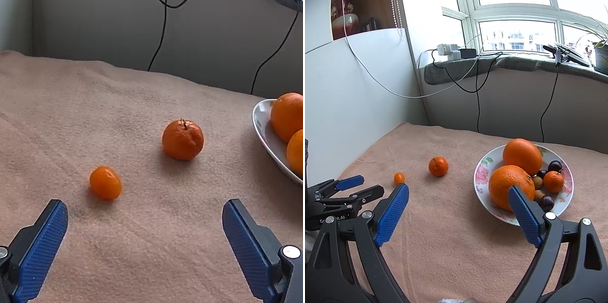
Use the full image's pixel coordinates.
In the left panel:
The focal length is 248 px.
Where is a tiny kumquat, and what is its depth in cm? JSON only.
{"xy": [105, 183], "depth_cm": 19.1}
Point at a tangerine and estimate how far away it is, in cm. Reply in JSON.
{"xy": [183, 140], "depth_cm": 23.1}
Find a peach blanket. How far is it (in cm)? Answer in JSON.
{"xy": [150, 291], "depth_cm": 14.4}
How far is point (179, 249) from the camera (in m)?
0.172
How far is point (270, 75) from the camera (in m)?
0.506
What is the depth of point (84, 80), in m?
0.317
